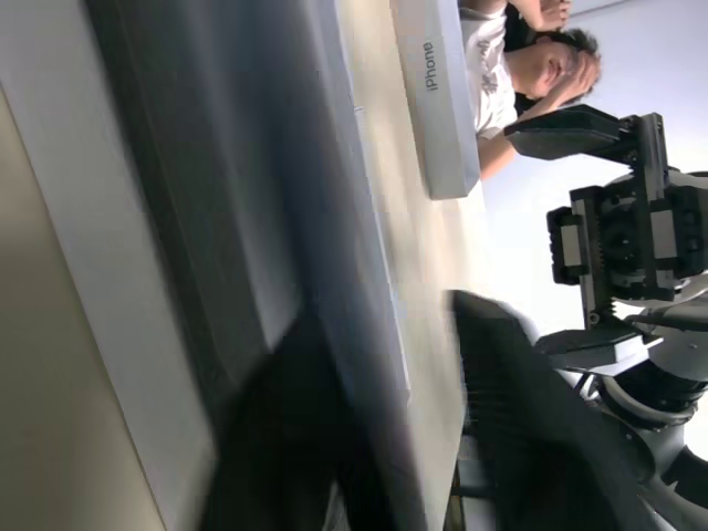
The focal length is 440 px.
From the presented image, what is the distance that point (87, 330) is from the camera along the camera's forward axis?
0.084 meters

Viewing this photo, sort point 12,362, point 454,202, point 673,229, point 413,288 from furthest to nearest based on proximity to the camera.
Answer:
point 454,202, point 413,288, point 673,229, point 12,362

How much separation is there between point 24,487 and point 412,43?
30.6 cm

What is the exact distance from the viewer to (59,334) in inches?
3.13

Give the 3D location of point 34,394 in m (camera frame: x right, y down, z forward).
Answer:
(-0.056, 0.022, 0.075)

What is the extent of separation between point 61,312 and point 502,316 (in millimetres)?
81

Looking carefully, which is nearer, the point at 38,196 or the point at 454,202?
the point at 38,196

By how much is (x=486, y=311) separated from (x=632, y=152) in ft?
0.495

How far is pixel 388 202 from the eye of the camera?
0.786 feet

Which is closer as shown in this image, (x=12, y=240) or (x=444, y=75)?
(x=12, y=240)

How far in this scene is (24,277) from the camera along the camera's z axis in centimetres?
7.5

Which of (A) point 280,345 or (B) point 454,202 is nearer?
(A) point 280,345

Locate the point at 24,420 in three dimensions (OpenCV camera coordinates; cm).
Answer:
(-5.6, 2.6, 7.3)

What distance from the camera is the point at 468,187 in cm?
31.8

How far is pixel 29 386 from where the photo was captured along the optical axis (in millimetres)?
74

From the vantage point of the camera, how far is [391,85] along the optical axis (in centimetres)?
26.9

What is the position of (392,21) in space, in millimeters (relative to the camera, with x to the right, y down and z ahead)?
(25, -164, 288)

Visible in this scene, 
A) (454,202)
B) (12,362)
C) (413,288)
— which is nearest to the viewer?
(12,362)

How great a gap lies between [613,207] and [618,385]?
0.612ft

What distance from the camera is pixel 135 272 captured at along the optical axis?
92 millimetres

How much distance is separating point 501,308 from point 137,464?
8.1cm

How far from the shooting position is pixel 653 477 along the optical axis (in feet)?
1.046
